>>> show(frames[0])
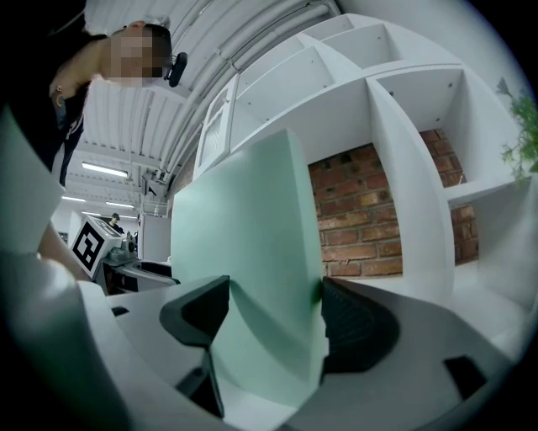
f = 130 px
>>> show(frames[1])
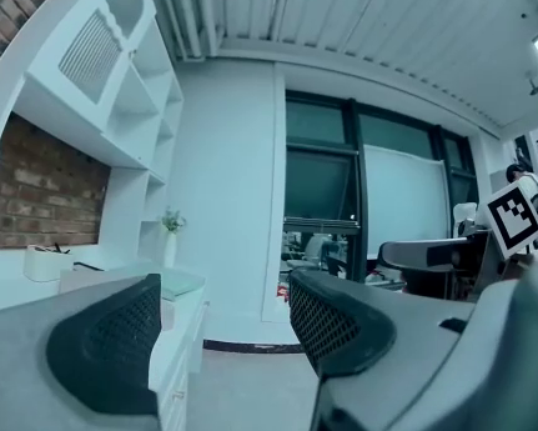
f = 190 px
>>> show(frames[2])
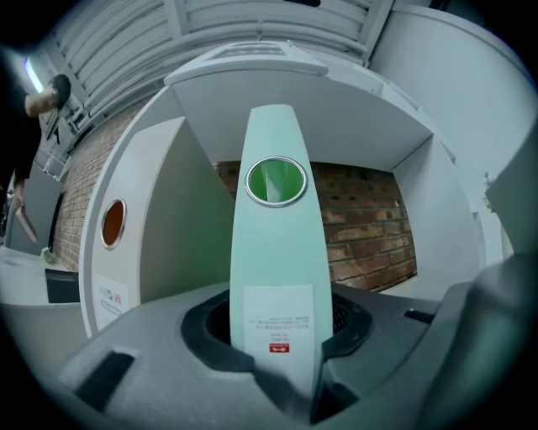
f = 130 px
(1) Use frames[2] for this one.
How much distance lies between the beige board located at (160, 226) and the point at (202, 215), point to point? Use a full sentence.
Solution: The point at (202, 215) lies at a distance from the beige board located at (160, 226) of about 4.8 cm.
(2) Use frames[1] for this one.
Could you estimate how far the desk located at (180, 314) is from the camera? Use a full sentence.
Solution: The desk located at (180, 314) sits 48.6 cm from the camera.
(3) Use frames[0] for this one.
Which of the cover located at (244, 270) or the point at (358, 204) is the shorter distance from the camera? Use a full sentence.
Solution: Measured from the camera, the closer of the cover located at (244, 270) and the point at (358, 204) is the cover located at (244, 270).
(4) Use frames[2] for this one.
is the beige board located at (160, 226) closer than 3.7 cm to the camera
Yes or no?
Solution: No.
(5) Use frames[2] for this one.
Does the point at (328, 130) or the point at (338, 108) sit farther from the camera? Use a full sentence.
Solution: In terms of distance to the camera, between the point at (328, 130) and the point at (338, 108) the larger belongs to the point at (328, 130).
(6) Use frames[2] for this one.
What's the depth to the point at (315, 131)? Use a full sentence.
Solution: The distance from the camera to the point at (315, 131) is 27.3 cm.
